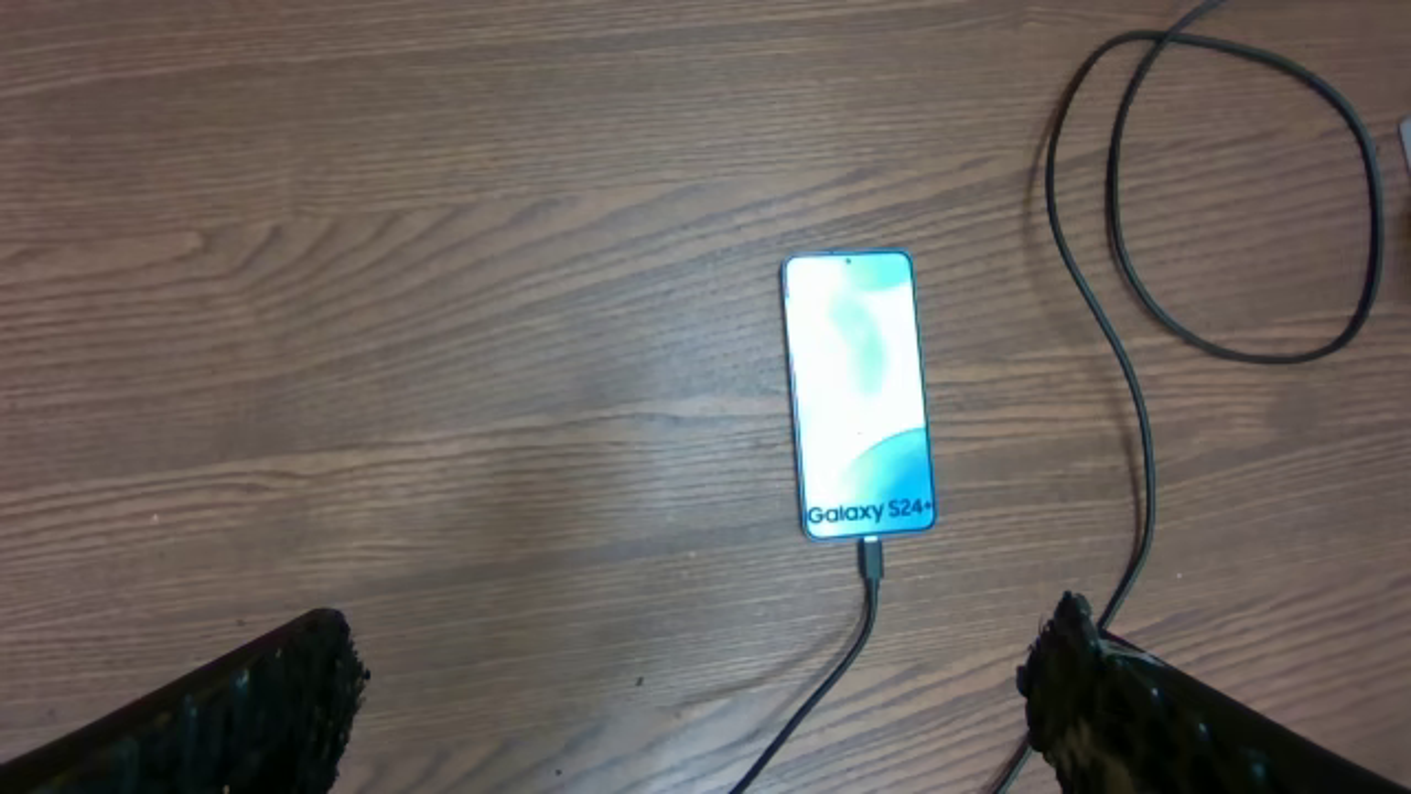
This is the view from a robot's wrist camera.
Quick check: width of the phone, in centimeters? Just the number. 7.4
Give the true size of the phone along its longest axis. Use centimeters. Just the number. 15.5
